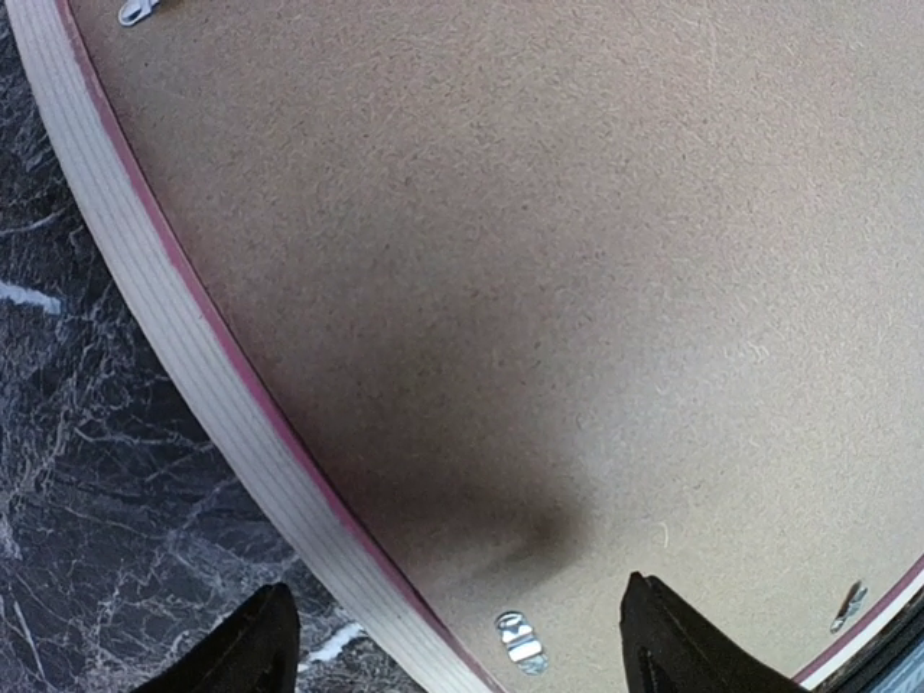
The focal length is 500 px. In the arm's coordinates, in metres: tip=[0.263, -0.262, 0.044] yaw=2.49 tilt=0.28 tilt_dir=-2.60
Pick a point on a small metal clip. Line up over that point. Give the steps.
Small metal clip: at (517, 635)
Where the gripper would land: (447, 536)
Offset right in the picture ≈ 0.020 m
Offset up in the picture ≈ -0.039 m
Picture right, in the arm's axes = (cos(yaw), sin(yaw)) = (cos(2.49), sin(2.49)) = (-0.795, 0.606)
Picture up, in the arm's axes = (-sin(yaw), cos(yaw)) = (-0.606, -0.795)
Move = offset right × picture right + offset up × picture up = 0.020 × (-0.795, 0.606) + (-0.039) × (-0.606, -0.795) = (0.008, 0.043) m
Target = tip + move = (0.263, -0.262) + (0.008, 0.043) = (0.271, -0.219) m
Length of the move = √(0.008² + 0.043²) = 0.044 m
Already lined up (within 0.02 m)? 0.044 ≥ 0.02, so no
